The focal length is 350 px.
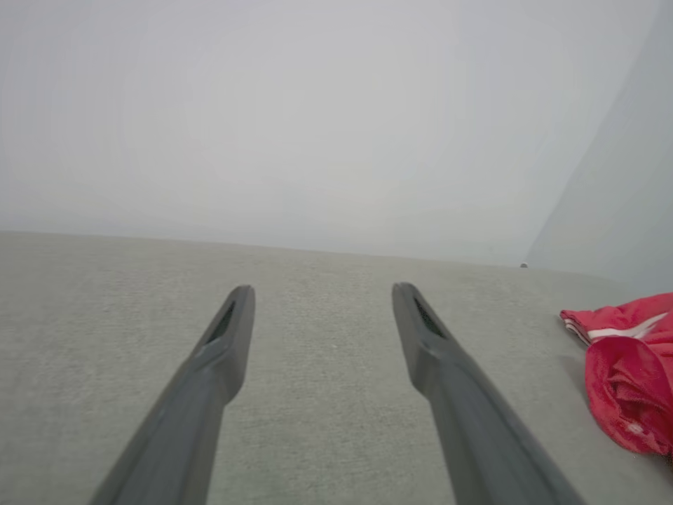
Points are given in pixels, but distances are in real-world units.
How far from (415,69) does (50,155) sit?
1.589 ft

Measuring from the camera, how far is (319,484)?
18.1cm

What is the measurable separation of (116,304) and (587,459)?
13.74 inches

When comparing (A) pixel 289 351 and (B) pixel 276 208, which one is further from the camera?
(B) pixel 276 208

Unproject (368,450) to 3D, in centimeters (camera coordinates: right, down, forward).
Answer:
(1.8, 11.4, 20.0)

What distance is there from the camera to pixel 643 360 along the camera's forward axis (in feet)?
0.808

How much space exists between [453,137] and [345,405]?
1.501ft

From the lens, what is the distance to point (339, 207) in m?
0.544

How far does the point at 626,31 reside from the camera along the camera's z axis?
52.6 cm

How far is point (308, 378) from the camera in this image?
23.2 cm

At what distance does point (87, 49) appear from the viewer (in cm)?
35.2

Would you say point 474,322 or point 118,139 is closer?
point 474,322

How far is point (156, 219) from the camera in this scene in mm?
472

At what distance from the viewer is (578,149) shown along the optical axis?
63.5cm

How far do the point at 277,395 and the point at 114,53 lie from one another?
0.405 metres

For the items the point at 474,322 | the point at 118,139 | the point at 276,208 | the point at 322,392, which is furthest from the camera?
the point at 276,208

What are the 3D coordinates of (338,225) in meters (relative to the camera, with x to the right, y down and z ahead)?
(0.004, -0.045, 0.560)

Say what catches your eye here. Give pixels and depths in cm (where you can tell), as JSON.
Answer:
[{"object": "garment", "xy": [670, 365]}, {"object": "pale wall", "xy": [229, 105], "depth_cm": 42.4}]
